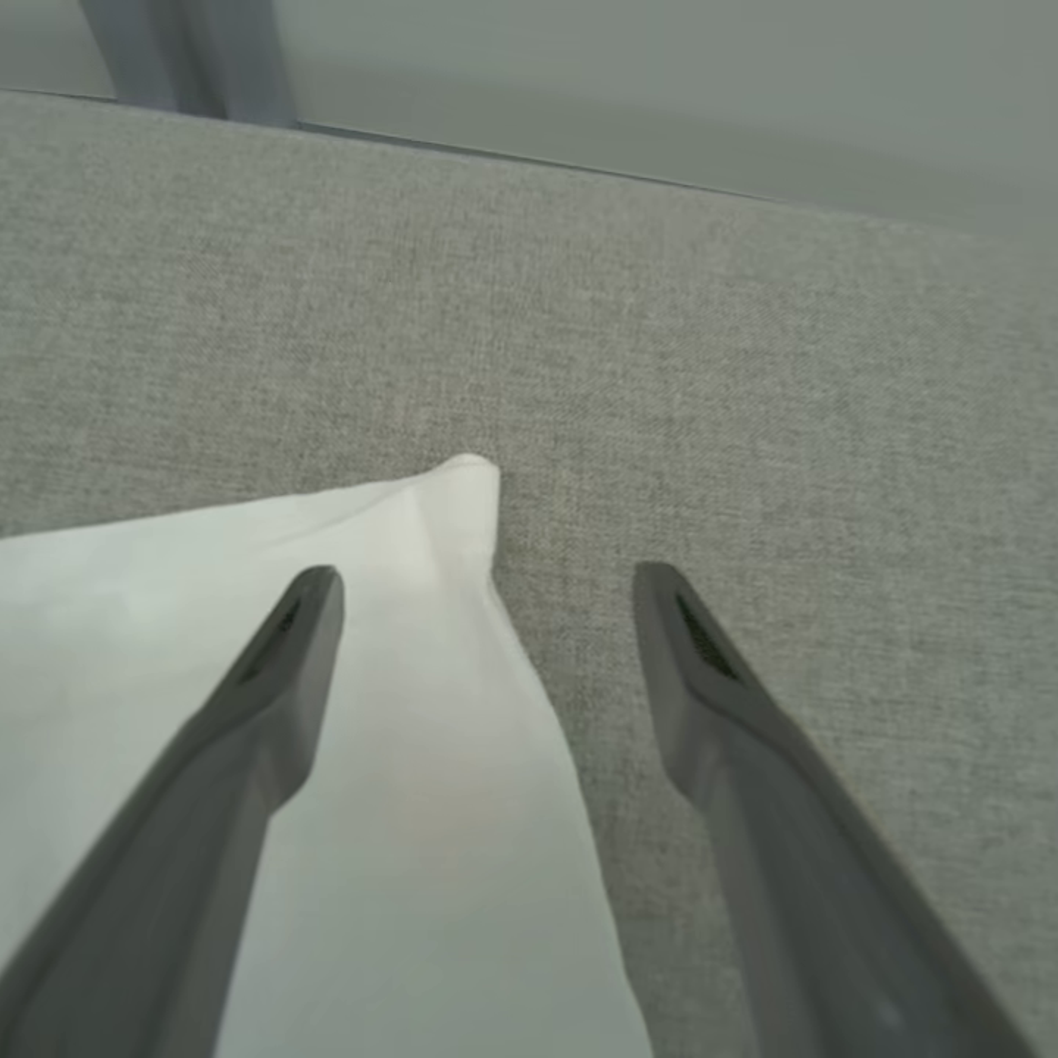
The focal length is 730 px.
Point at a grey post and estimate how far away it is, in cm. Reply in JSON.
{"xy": [181, 58], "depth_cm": 43.4}
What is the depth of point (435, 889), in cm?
11.5
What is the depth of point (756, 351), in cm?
15.3
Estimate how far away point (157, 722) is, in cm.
11.7
